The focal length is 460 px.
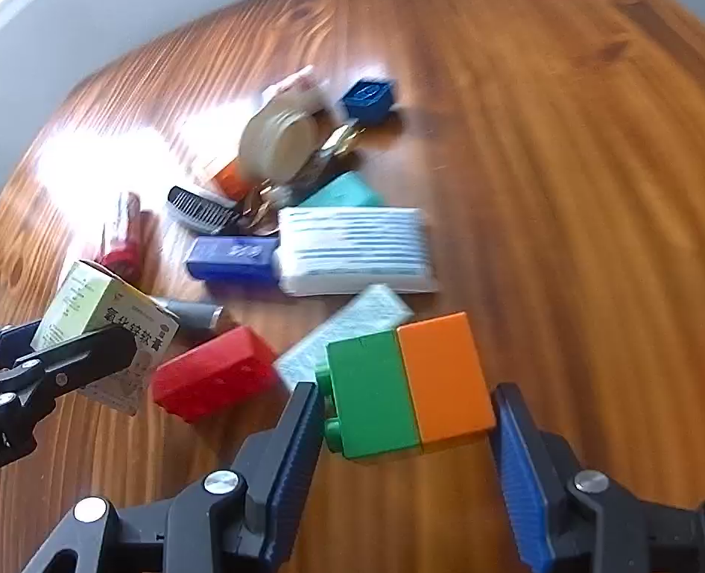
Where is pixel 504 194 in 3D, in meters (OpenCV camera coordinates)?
(0.089, -0.054, 0.257)

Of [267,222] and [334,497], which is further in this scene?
[267,222]

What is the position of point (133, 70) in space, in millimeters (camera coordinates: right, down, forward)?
(-380, -357, 650)

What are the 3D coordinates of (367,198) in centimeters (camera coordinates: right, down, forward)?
(0.8, -5.1, 26.5)

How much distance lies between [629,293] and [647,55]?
0.247 metres

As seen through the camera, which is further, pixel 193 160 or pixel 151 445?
pixel 193 160

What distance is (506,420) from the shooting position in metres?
0.099

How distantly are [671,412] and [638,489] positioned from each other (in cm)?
3.8

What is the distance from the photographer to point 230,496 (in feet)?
0.247

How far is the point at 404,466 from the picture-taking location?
7.59 inches

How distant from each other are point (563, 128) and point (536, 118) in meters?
0.021

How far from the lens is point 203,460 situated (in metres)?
0.225

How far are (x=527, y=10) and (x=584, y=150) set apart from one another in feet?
0.760

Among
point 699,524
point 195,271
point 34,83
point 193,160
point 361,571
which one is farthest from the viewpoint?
point 34,83

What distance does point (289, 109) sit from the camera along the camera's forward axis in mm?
294

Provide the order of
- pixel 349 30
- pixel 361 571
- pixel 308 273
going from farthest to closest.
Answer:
pixel 349 30
pixel 308 273
pixel 361 571

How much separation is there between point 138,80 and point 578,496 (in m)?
0.736

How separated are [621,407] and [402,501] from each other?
0.106 meters

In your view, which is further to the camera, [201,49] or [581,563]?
[201,49]

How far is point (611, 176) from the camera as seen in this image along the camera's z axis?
240 millimetres

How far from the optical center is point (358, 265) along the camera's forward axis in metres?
0.227

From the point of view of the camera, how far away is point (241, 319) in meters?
0.268

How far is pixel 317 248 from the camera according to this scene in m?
0.234
